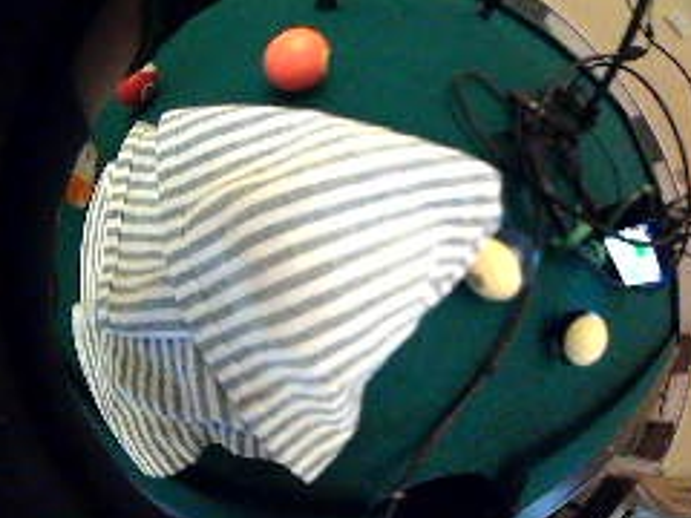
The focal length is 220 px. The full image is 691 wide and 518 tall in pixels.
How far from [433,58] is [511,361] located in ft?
1.225

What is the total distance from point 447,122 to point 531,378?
0.279 meters

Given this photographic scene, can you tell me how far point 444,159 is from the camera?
0.289 ft

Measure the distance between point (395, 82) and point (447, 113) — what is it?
0.223ft

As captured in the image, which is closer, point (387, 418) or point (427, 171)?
point (427, 171)

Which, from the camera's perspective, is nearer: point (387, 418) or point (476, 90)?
point (387, 418)

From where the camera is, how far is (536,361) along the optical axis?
0.499 ft

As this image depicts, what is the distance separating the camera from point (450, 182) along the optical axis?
9.0 centimetres

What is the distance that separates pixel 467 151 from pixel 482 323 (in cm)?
16.7

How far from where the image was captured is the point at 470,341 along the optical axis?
0.155 m

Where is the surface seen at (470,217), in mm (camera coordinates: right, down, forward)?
(63, -20, 98)

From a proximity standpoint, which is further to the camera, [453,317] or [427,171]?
[453,317]

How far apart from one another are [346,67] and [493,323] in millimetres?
299

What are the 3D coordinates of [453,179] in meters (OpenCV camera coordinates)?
(0.050, -0.037, 0.090)

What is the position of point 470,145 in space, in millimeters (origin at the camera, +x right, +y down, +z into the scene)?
(128, -116, 182)

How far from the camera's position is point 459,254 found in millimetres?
104

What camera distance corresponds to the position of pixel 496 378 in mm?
153

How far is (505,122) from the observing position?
19.0 centimetres

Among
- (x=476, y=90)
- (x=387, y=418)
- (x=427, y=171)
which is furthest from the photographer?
(x=476, y=90)

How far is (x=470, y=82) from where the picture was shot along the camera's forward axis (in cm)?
19.8

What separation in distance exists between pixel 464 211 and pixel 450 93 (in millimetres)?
207

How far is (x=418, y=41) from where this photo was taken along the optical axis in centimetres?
20.8

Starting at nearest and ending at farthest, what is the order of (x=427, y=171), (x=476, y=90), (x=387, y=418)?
(x=427, y=171) < (x=387, y=418) < (x=476, y=90)
